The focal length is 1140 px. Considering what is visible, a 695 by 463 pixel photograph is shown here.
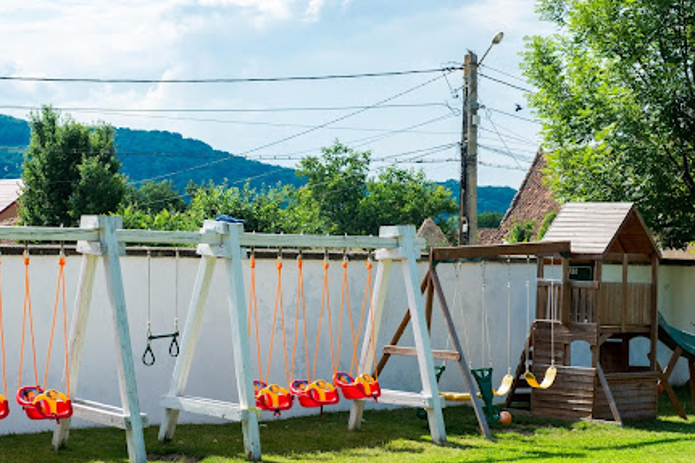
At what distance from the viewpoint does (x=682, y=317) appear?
67.3 ft

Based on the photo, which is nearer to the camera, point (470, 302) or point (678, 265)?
point (470, 302)

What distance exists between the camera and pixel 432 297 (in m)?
15.1

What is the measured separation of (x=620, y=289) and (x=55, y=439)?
7675 mm

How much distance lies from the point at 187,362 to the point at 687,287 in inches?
461

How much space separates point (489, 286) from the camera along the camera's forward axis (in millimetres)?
17085

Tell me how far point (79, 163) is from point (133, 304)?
34404 mm

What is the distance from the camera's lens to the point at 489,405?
13951mm

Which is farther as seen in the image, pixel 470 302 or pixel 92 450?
pixel 470 302

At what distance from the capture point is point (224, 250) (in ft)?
37.9

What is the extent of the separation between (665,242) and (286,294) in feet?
25.4

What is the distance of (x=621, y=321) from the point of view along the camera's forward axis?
596 inches

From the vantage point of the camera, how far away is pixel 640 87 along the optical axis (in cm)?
1868

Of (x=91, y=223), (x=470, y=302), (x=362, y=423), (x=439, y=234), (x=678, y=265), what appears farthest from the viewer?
(x=439, y=234)

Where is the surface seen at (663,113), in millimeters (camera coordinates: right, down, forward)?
(5075, -1890, 18433)

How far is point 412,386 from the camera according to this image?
16.1 m

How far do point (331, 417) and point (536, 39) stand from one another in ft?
30.2

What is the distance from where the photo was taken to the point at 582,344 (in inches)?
705

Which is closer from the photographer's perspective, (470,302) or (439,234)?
(470,302)

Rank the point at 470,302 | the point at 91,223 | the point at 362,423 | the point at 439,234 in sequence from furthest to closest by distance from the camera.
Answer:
the point at 439,234
the point at 470,302
the point at 362,423
the point at 91,223

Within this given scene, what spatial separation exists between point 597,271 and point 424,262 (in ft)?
8.51

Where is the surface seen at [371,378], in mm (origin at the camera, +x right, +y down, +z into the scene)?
(267, 1627, 12588)

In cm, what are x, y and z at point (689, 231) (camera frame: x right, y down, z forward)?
(568, 0, 1906)
